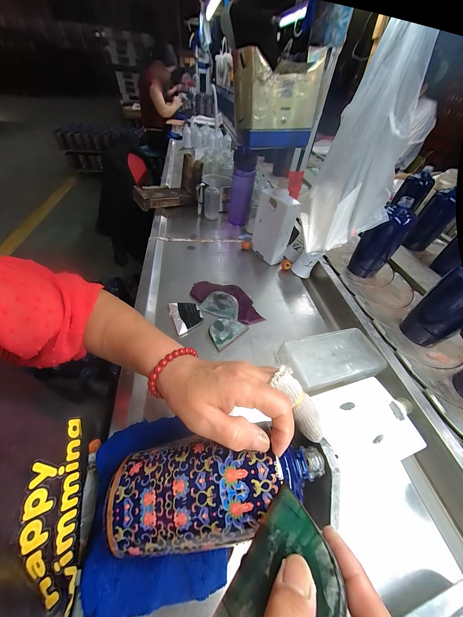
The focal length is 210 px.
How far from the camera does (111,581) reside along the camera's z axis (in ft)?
0.592

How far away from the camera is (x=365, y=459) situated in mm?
271

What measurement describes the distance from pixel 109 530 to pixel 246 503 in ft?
0.373

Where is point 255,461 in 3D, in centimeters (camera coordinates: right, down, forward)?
(2.0, 12.7, 17.4)

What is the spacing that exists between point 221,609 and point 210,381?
0.132 m

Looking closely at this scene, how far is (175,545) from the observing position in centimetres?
16.3

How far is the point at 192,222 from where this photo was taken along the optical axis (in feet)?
2.490

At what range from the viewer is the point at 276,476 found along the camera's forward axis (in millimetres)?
167

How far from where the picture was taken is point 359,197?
38.5cm

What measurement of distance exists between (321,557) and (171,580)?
6.08 inches

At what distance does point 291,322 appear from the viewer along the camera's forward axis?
484mm

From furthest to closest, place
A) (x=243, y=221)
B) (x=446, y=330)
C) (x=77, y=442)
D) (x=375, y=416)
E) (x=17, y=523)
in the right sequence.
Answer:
1. (x=243, y=221)
2. (x=446, y=330)
3. (x=375, y=416)
4. (x=77, y=442)
5. (x=17, y=523)

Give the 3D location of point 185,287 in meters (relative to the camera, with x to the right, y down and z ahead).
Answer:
(-0.113, -0.053, 0.516)

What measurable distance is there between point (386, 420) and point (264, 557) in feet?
0.875

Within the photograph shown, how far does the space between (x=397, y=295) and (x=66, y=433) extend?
68.9cm

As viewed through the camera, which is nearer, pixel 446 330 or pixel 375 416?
pixel 375 416

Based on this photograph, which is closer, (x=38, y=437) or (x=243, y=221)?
(x=38, y=437)

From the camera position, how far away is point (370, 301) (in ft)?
1.678

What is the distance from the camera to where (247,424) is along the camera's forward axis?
169mm

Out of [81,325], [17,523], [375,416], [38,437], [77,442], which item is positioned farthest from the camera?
[375,416]

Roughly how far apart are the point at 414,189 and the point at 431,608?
3.071ft

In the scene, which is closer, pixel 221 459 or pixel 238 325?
pixel 221 459

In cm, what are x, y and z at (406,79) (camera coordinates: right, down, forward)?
(23.0, -30.1, 27.6)
